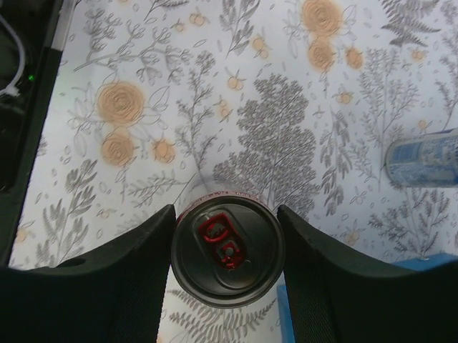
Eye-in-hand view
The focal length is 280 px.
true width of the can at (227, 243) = 5.1cm.
